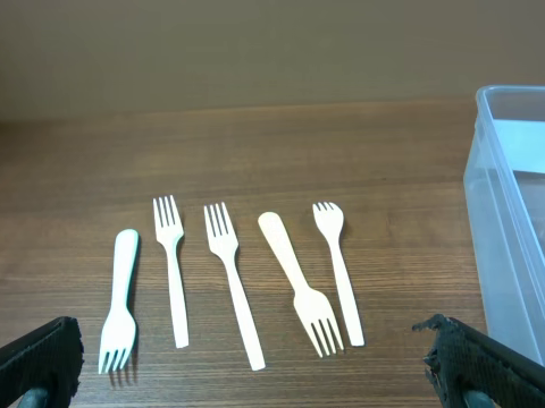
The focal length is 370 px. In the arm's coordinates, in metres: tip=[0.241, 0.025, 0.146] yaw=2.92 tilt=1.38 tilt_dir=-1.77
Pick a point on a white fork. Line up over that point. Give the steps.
White fork: pixel (169, 228)
Spot straight below the gripper: below the image
Gap right in the image ≈ -0.105 m
Gap up in the image ≈ 0.229 m
Image right, in the arm's axes = (cos(yaw), sin(yaw)) = (cos(2.92), sin(2.92)) = (-0.976, 0.220)
Image up, in the arm's axes = (-sin(yaw), cos(yaw)) = (-0.220, -0.976)
Move = gap right × image right + gap up × image up = -0.105 × (-0.976, 0.220) + 0.229 × (-0.220, -0.976) = (0.052, -0.247) m
Target = tip + move = (0.241, 0.025) + (0.052, -0.247) = (0.293, -0.222) m
Distance to move = √(0.052² + (-0.247)²) = 0.252 m
Lined up to begin with (within 0.02 m)? 0.252 ≥ 0.02, so no
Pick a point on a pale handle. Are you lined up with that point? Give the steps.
Pale handle: pixel (270, 221)
Spot straight below the gripper: below the image
Gap right in the image ≈ -0.001 m
Gap up in the image ≈ 0.229 m
Image right, in the arm's axes = (cos(yaw), sin(yaw)) = (cos(2.92), sin(2.92)) = (-0.976, 0.220)
Image up, in the arm's axes = (-sin(yaw), cos(yaw)) = (-0.220, -0.976)
Move = gap right × image right + gap up × image up = -0.001 × (-0.976, 0.220) + 0.229 × (-0.220, -0.976) = (-0.049, -0.224) m
Target = tip + move = (0.241, 0.025) + (-0.049, -0.224) = (0.192, -0.199) m
Distance to move = √((-0.049)² + (-0.224)²) = 0.229 m
Lined up (within 0.02 m)? 0.229 ≥ 0.02, so no
